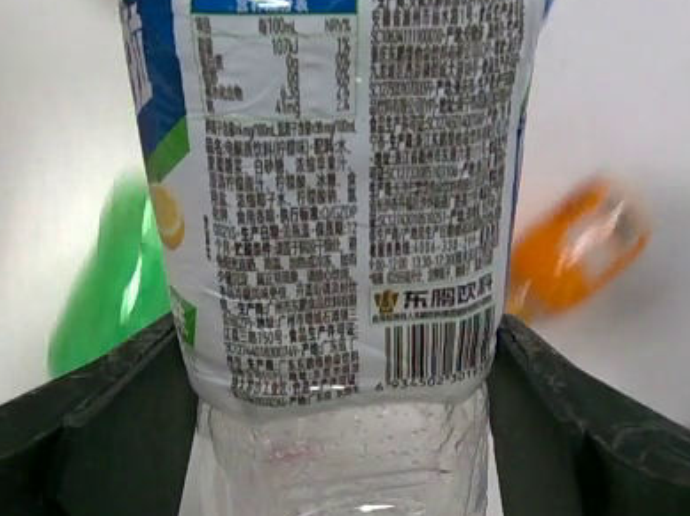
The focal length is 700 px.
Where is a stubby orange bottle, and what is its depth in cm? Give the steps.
Location: (598, 233)
Edge pixels: (541, 221), (599, 288)
Apparent span = sqrt((599 - 541)^2 + (288 - 221)^2) = 89 px
Actual span ≈ 5.9 cm
Distance from the camera = focal length * actual span / apparent span = 700 * 5.9 / 89 = 46.4 cm
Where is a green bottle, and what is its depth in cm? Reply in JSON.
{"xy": [121, 295], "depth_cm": 35.1}
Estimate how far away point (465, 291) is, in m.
0.11
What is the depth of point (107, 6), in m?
0.41
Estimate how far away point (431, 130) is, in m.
0.10
